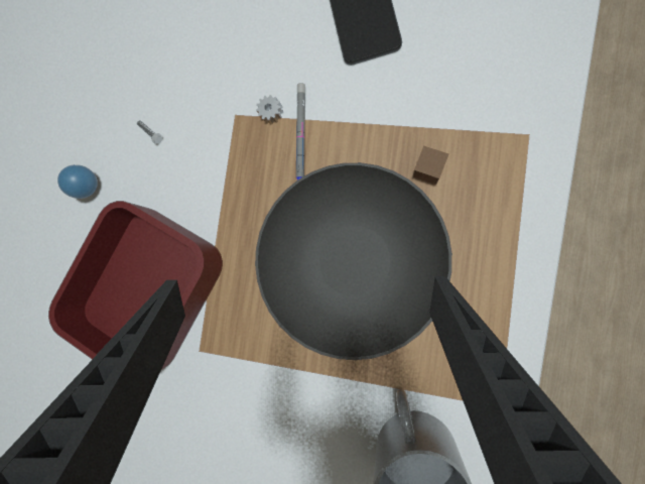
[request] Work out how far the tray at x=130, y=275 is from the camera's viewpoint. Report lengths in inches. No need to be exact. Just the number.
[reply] 19
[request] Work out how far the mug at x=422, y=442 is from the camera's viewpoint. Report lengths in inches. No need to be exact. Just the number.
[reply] 13
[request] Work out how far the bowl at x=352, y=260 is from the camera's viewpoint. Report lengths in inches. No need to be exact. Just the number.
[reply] 17
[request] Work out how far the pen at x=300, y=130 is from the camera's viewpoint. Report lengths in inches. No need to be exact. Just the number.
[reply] 18
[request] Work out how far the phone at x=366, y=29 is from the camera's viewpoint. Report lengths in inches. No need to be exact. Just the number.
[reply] 18
